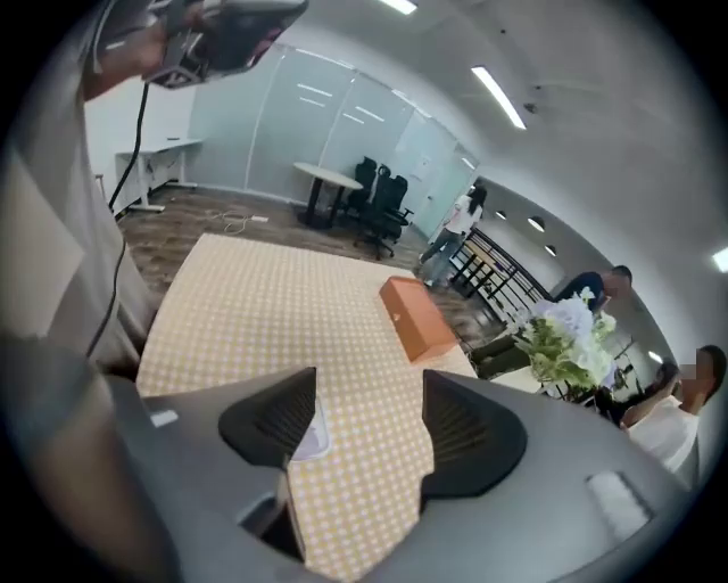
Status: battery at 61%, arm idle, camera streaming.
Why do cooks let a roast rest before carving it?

Resting helps the meat hold on to its juices, so less runs out when it is sliced.

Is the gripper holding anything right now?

It doesn't appear to be holding anything

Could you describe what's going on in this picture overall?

A wide-angle camera above a dark gripper looks out over a table with a yellow and white checked cloth, with a brown box near its far edge. Flowers stand to the right, and several people are around the room. Behind the table are frosted glass panels, black office chairs and a wooden-looking floor.

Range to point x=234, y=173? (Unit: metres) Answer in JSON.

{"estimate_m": 1.92}

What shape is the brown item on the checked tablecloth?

Rectangular, like a box

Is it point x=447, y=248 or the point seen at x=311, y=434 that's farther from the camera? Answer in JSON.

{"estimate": "point x=447, y=248"}

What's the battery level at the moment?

61%

